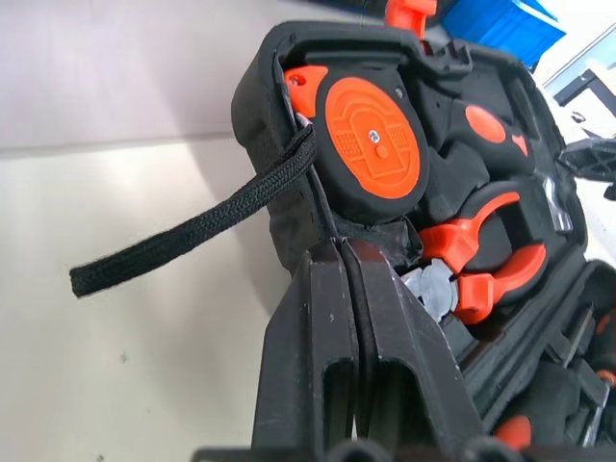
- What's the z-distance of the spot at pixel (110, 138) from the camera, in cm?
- 14.1 cm
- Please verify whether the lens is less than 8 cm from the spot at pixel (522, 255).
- no
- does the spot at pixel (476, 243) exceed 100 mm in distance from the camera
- yes
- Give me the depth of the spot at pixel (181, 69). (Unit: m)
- 0.182 m
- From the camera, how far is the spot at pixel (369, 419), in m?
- 0.064 m
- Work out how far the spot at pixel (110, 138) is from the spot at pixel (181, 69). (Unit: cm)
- 6.1 cm
